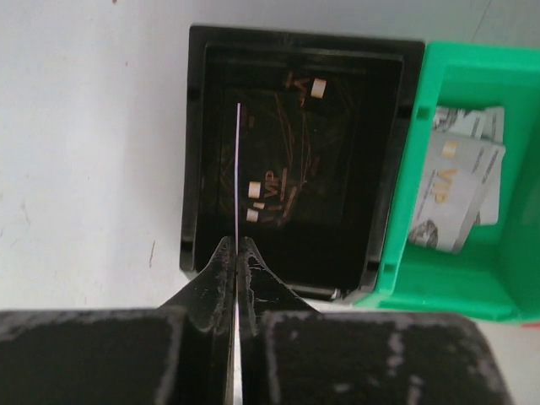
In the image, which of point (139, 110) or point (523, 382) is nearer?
point (139, 110)

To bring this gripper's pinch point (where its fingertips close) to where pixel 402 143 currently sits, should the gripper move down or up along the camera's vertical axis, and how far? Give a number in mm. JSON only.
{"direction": "up", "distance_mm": 50}

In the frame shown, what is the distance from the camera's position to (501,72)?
0.201m

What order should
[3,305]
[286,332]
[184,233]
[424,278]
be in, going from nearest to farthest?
[286,332]
[184,233]
[424,278]
[3,305]

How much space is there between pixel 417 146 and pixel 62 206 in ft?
0.899

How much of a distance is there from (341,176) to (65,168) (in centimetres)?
22.3

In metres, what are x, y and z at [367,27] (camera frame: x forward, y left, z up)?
(0.255, -0.067, 0.121)

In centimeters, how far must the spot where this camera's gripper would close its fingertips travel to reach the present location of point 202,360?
10.3

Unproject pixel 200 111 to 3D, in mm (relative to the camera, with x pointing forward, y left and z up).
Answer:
(195, 38, 49)

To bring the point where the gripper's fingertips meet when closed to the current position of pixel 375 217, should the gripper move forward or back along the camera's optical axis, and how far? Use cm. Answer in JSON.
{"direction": "forward", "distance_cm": 6.2}

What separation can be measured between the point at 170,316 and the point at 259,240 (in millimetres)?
263

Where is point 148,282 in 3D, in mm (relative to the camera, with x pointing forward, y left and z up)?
(313, 107, -71)

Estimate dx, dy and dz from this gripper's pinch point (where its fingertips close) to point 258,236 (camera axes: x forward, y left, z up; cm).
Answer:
(14.6, -0.4, -0.9)

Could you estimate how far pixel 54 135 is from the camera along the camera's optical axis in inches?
10.96

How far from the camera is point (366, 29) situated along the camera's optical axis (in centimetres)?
25.5

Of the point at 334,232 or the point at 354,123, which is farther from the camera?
the point at 334,232

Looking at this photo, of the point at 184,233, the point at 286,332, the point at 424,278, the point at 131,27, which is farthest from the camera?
the point at 424,278

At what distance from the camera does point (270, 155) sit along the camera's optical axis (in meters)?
0.275

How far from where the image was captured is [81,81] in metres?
0.267

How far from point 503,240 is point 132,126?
297 mm

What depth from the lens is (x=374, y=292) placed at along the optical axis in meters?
0.224

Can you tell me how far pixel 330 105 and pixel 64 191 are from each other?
0.741ft

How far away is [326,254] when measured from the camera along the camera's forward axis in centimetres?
29.7

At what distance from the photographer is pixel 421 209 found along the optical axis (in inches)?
11.09

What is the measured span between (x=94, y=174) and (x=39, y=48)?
4.03 inches

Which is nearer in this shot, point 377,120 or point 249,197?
point 377,120

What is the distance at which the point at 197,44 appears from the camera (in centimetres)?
18.6
